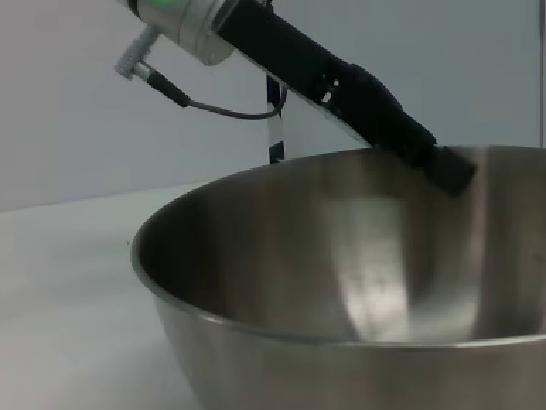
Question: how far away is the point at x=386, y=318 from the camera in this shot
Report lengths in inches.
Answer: Around 19.1 in.

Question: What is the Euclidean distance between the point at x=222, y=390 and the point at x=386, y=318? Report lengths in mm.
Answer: My estimate is 189 mm.

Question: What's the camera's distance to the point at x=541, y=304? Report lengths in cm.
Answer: 44.9 cm or so.

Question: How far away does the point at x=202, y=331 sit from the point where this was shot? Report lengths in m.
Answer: Somewhere near 0.302 m.

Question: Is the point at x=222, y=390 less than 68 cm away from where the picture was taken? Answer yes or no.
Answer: Yes.

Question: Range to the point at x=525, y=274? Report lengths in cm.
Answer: It's 46.0 cm away.

